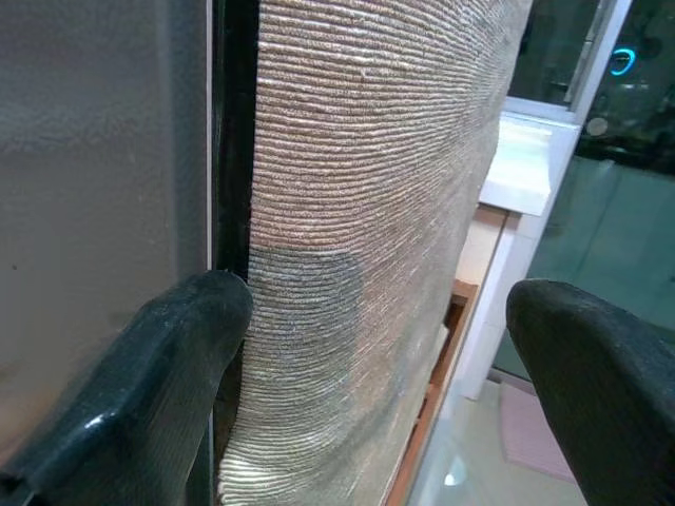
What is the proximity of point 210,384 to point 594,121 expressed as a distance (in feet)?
3.869

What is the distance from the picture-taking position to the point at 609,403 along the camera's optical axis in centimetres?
6.6

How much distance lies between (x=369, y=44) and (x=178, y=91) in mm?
42

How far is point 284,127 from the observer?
9.4 cm

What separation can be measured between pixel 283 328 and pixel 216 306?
0.038 metres

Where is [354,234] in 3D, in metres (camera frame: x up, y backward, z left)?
(0.006, -0.122, -0.004)

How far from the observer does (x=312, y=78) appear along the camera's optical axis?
90 millimetres

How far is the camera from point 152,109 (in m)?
0.092

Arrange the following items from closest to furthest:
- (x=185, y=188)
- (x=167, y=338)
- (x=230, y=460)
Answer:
(x=167, y=338) < (x=185, y=188) < (x=230, y=460)

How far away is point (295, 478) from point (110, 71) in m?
0.146

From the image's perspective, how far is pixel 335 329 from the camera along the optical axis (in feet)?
0.446

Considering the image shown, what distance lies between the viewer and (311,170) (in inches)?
4.01

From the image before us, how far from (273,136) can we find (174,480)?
0.227 ft

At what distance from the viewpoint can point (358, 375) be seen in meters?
0.166

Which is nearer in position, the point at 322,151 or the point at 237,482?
the point at 322,151

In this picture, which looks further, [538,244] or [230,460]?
[538,244]

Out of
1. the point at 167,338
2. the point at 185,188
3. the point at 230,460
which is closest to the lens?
the point at 167,338

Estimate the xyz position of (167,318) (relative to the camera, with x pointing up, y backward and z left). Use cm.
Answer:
(-1.0, -7.0, 2.8)

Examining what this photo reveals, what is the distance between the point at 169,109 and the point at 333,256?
0.181 ft

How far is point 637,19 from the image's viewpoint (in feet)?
3.119

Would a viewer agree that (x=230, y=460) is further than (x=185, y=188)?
Yes

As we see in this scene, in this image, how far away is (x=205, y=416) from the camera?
0.276 feet

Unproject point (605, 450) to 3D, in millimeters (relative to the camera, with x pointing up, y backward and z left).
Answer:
(-31, -69, -42)
